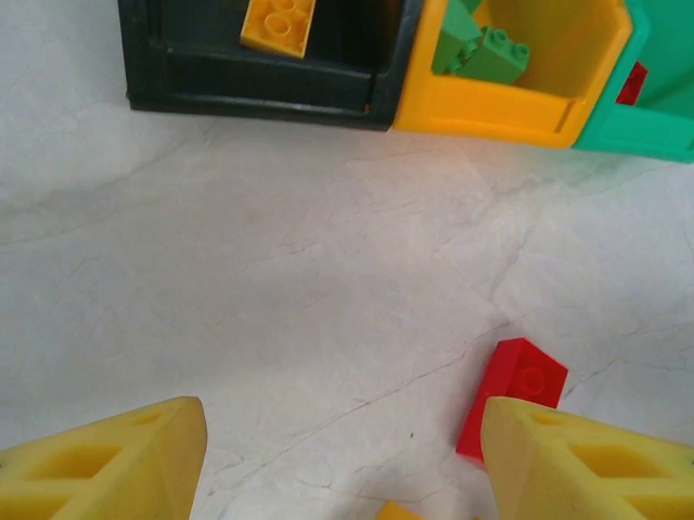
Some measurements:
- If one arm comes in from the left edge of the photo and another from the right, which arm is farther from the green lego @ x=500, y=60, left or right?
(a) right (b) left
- (b) left
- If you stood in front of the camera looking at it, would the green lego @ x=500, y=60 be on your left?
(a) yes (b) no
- (a) yes
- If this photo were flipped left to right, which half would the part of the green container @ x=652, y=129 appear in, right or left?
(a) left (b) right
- (a) left
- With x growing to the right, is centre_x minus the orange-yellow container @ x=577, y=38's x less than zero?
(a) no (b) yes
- (b) yes
